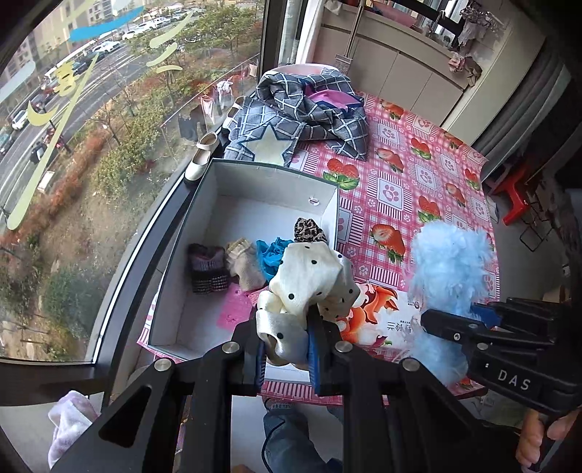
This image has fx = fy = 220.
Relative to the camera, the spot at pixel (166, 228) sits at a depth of 74.2 cm.
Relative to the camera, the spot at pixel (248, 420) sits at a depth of 65.7 cm.
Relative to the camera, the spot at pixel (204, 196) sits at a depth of 31.8 cm.
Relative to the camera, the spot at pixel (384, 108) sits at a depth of 56.7 cm.
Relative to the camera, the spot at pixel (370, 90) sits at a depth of 131.6 cm.
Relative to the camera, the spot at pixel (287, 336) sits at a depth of 9.0 cm.
